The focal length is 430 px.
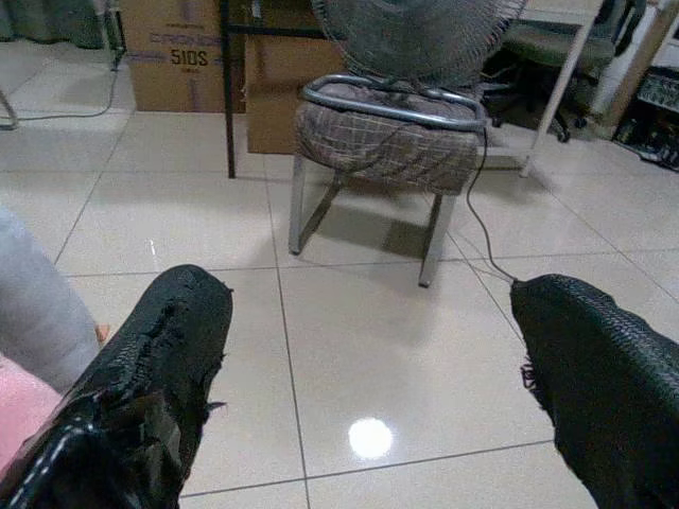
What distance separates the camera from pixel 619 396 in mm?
68

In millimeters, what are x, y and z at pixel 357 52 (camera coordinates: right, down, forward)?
(42, -448, 977)

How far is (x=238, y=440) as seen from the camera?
77.3cm

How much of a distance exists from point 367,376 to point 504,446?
28.6 centimetres

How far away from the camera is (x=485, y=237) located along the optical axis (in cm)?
134.2

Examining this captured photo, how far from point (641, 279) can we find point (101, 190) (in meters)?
1.650

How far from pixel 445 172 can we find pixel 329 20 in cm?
42.6

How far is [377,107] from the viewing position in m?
0.916

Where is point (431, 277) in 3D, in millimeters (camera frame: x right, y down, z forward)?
(234, 69, 1091)

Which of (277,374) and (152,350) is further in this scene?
(277,374)

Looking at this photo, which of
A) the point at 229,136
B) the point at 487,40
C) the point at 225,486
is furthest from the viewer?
the point at 229,136

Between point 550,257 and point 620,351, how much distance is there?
135.8 centimetres

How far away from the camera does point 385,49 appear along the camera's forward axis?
3.053ft

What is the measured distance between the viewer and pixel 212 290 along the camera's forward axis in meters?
0.089

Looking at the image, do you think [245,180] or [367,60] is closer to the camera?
[367,60]

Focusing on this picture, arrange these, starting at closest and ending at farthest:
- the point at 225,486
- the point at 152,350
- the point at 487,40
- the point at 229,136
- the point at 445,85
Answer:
the point at 152,350 → the point at 225,486 → the point at 487,40 → the point at 445,85 → the point at 229,136

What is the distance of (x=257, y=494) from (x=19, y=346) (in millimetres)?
433

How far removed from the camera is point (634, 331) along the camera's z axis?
0.227 feet

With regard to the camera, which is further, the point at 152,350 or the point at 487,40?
the point at 487,40

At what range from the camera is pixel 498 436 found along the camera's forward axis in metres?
0.820

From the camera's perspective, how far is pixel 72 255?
1115mm

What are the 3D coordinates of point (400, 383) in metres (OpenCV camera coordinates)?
(0.128, 0.276, 0.893)

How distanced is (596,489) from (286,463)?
2.497 ft
